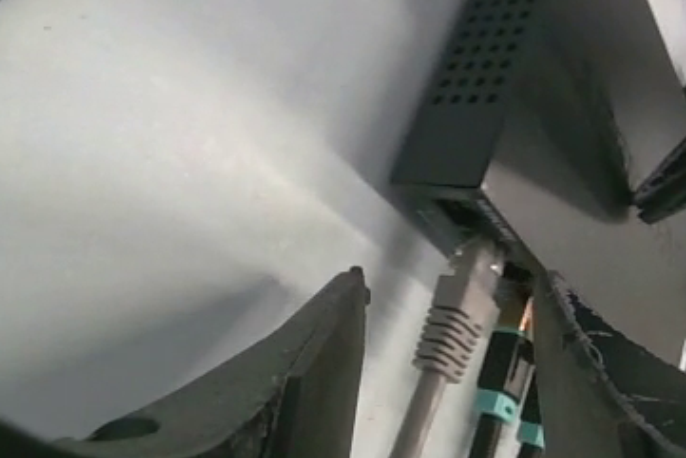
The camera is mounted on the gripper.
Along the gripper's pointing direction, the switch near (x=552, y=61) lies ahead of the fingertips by 2.4 inches.
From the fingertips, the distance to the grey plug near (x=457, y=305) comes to 0.7 inches.
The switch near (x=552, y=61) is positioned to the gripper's right.
